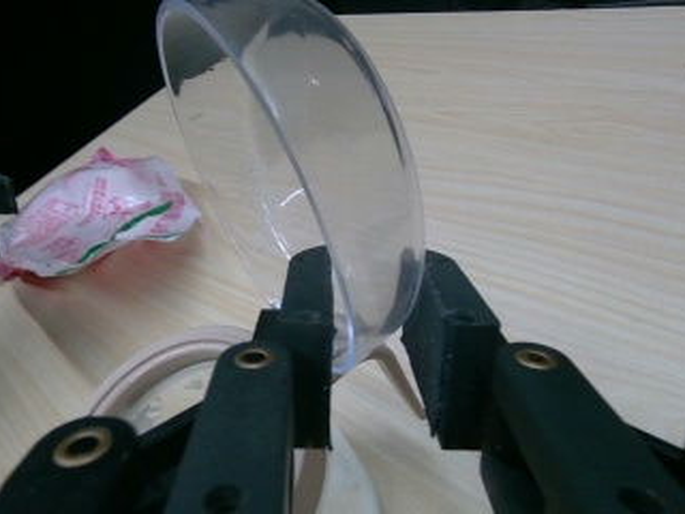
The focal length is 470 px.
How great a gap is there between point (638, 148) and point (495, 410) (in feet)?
0.88

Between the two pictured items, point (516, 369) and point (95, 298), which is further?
point (95, 298)

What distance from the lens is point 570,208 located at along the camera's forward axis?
0.26 m

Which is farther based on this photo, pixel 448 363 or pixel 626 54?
pixel 626 54

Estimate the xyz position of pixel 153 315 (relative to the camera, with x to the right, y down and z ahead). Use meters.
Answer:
(-0.124, 0.039, 0.300)

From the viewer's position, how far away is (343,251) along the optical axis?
0.07 meters

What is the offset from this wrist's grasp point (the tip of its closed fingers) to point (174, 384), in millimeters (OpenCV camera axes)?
(-63, 37, 44)

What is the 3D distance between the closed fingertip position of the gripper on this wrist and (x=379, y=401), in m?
0.12

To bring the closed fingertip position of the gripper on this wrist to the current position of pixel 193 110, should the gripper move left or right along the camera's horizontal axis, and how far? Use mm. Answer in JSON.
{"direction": "left", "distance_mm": 49}

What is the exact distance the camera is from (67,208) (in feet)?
1.11

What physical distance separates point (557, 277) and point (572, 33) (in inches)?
10.28

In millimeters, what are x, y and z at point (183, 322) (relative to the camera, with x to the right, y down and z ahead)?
(-100, 41, 288)

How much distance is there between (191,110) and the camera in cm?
13.6

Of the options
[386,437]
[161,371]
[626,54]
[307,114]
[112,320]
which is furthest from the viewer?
[626,54]

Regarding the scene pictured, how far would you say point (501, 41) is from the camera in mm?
411

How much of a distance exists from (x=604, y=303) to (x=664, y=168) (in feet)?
0.33

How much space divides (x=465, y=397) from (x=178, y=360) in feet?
0.34

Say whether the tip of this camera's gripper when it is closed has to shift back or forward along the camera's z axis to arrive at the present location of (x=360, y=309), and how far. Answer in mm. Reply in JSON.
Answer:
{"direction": "back", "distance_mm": 32}

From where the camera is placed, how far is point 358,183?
75 millimetres

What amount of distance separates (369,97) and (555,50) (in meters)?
0.37

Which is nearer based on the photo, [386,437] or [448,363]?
[448,363]

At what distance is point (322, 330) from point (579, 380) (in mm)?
38

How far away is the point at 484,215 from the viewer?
0.28 metres

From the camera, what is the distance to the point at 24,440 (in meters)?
0.26

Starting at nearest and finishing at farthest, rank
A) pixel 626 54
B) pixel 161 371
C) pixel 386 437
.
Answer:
pixel 161 371 → pixel 386 437 → pixel 626 54

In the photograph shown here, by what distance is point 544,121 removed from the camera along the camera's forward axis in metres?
0.32

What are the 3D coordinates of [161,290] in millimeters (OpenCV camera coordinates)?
(-124, 23, 315)
